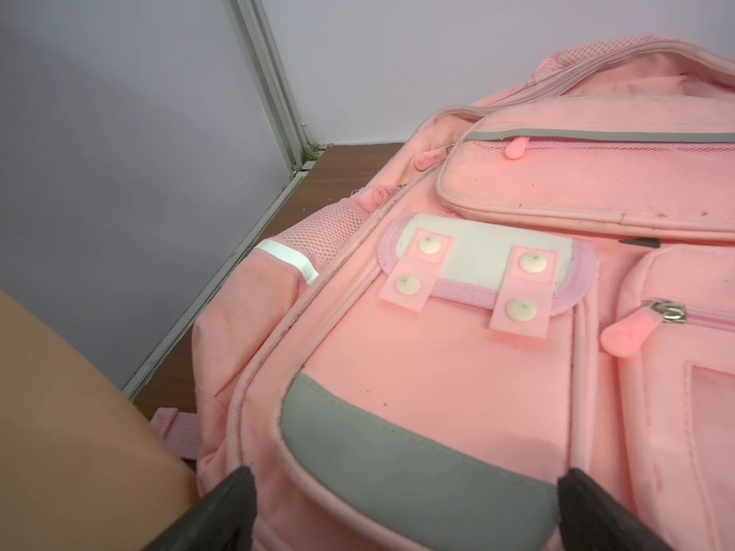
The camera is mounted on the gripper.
The z-distance from the camera to the grey strip seen at [448, 500] is 10 cm.
The z-distance from the camera to the zipper seen at [622, 337] is 13 cm.
With respect to the fingers, the zipper seen at [622, 337] is located on the right.
The lateral and vertical move bringing the gripper in line with the grey strip seen at [448, 500] is 2 cm right and 2 cm down.
The up/down move of the end effector in its own frame that lines it up with the zipper seen at [622, 337] is 1 cm up.
